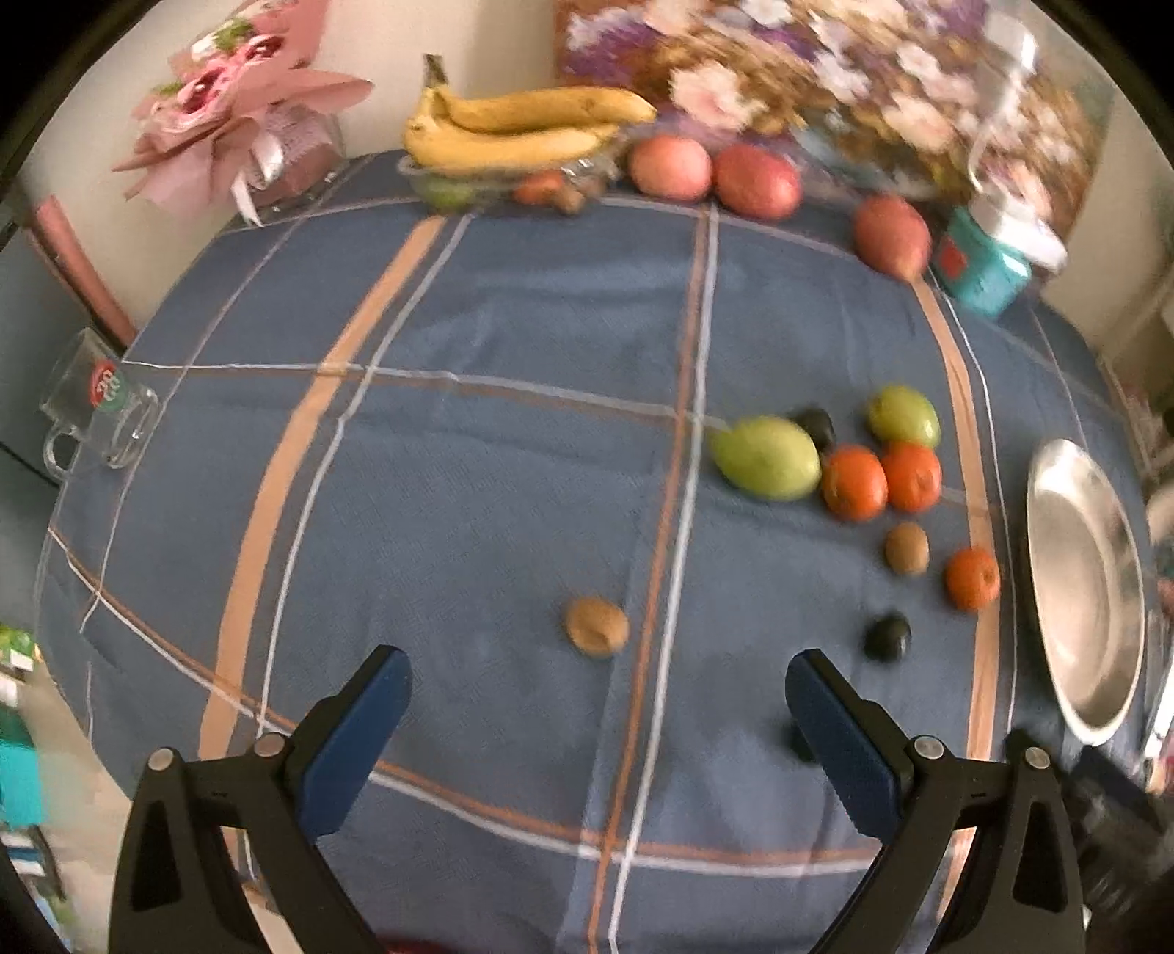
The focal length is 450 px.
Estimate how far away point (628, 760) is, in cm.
17.2
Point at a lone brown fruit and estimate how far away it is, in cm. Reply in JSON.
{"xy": [595, 626], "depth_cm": 18.0}
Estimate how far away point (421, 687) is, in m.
0.184
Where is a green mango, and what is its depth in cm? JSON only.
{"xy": [766, 460], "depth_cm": 19.6}
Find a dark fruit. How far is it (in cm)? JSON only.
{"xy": [886, 636], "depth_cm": 17.8}
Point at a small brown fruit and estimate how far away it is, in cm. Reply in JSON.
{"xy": [908, 548], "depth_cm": 19.2}
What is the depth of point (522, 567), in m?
0.206
